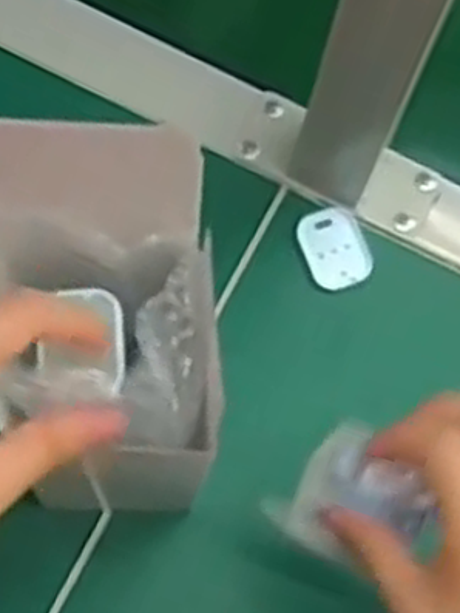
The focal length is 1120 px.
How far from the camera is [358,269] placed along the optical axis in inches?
22.30

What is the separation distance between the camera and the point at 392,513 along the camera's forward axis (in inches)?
17.03

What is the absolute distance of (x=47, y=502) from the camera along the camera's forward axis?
1.706ft

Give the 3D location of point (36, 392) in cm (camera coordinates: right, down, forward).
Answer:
(-6.4, 2.8, 36.6)

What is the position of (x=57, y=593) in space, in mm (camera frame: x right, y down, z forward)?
(-80, 134, 510)

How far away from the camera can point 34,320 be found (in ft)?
1.09

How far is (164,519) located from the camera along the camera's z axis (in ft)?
1.72

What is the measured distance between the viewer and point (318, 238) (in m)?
0.57

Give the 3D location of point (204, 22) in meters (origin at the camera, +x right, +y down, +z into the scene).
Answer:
(-0.018, -0.190, 0.792)

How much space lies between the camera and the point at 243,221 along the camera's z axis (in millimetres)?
574

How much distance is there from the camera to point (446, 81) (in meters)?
0.94

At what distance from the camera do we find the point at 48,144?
325 millimetres
